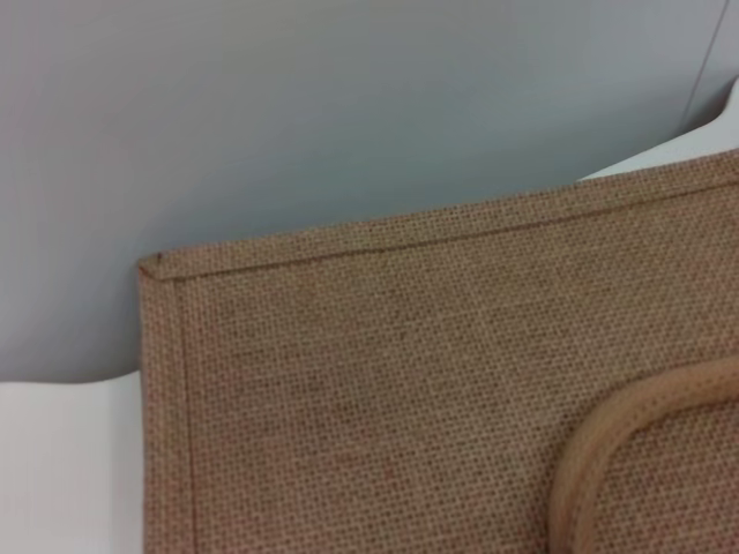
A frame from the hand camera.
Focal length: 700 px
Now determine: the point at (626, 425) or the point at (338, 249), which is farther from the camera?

The point at (338, 249)

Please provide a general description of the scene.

A brown, coarsely woven fabric item with stitched edges occupies much of the view, and a curved tan band of trim appears at its lower right. Behind it is a smooth, plain grey surface, with white areas visible at the lower left and upper right.

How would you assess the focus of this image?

The image is somewhat soft, although the weave of the fabric remains discernible.

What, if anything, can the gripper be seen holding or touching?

No gripper is visible.

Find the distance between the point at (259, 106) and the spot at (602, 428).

0.156 m

